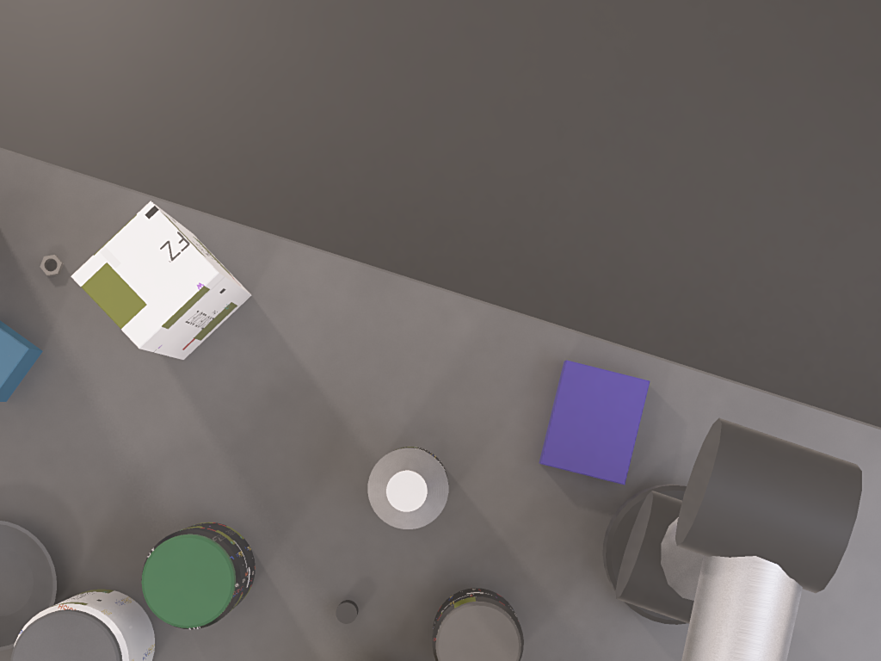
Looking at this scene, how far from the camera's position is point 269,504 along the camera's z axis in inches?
57.80

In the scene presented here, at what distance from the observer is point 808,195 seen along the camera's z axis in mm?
2300

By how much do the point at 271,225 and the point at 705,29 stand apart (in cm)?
62.5

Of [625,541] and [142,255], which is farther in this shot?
[625,541]

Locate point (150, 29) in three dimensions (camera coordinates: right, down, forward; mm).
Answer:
(-381, -395, 2313)

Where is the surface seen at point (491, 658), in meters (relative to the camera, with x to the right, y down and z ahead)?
(0.040, 0.254, 1.361)

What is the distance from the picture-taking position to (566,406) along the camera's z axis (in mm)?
1443

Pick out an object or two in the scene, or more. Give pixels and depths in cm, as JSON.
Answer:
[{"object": "nut", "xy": [46, 261], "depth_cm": 147.5}, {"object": "box", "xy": [161, 284], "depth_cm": 126.1}]

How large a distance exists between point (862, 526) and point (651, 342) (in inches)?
33.07

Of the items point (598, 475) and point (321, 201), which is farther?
point (321, 201)

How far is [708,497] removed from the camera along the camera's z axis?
3.559ft

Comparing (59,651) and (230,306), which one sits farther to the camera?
(230,306)

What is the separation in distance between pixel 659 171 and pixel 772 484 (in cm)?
125.6

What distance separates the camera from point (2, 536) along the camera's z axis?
4.773ft

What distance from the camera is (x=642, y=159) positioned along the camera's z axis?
7.555 feet

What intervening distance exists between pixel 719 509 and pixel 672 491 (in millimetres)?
349

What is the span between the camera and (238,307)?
1.477 meters

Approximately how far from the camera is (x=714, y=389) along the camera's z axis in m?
1.473
